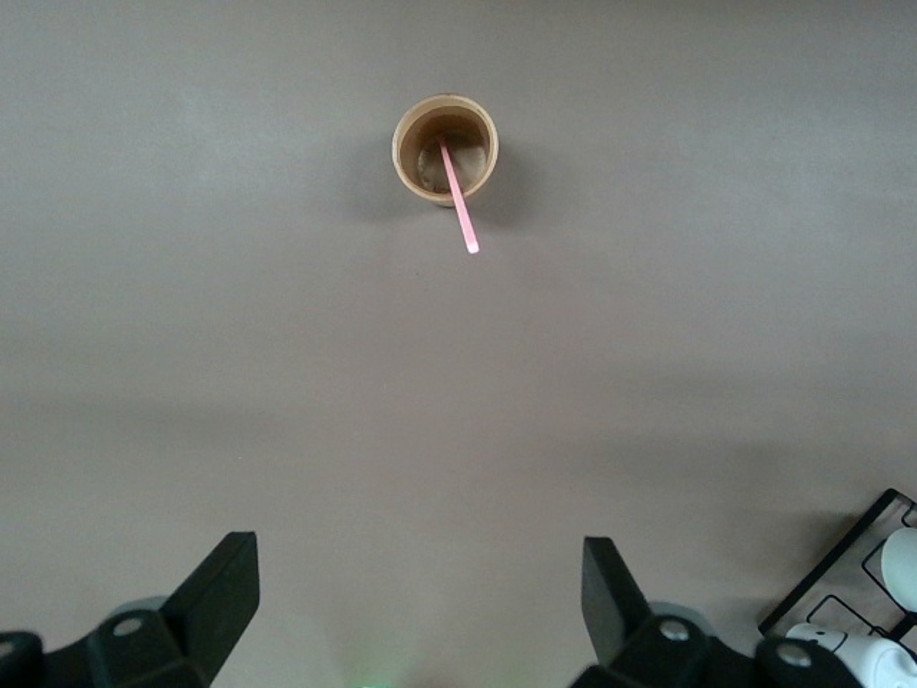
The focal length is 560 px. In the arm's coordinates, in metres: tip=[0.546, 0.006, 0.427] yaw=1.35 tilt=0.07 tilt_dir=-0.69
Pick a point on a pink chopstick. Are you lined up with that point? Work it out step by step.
Pink chopstick: at (466, 232)
Going straight down, the gripper lands at: (460, 331)
Offset right in the picture ~ 0.010 m
Offset up in the picture ~ 0.097 m
Picture right, in the arm's axes = (cos(yaw), sin(yaw)) = (cos(1.35), sin(1.35)) = (0.219, 0.976)
Picture up, in the arm's axes = (-sin(yaw), cos(yaw)) = (-0.976, 0.219)
Move = offset right * picture right + offset up * picture up = 0.010 * (0.219, 0.976) + 0.097 * (-0.976, 0.219) = (-0.092, 0.031) m
Goal = tip + move = (0.546, 0.006) + (-0.092, 0.031) = (0.454, 0.037) m
Length of the move = sqrt((-0.092)**2 + 0.031**2) = 0.097 m
Lined up (within 0.02 m)? 0.097 >= 0.02, so no
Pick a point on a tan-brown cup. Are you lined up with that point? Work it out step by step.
Tan-brown cup: at (447, 115)
Going straight down, the gripper lands at: (460, 331)
Offset right in the picture ~ -0.005 m
Offset up in the picture ~ 0.195 m
Picture right, in the arm's axes = (cos(yaw), sin(yaw)) = (cos(1.35), sin(1.35)) = (0.219, 0.976)
Picture up, in the arm's axes = (-sin(yaw), cos(yaw)) = (-0.976, 0.219)
Move = offset right * picture right + offset up * picture up = -0.005 * (0.219, 0.976) + 0.195 * (-0.976, 0.219) = (-0.191, 0.038) m
Goal = tip + move = (0.546, 0.006) + (-0.191, 0.038) = (0.355, 0.044) m
Length of the move = sqrt((-0.191)**2 + 0.038**2) = 0.195 m
Lined up (within 0.02 m)? 0.195 >= 0.02, so no
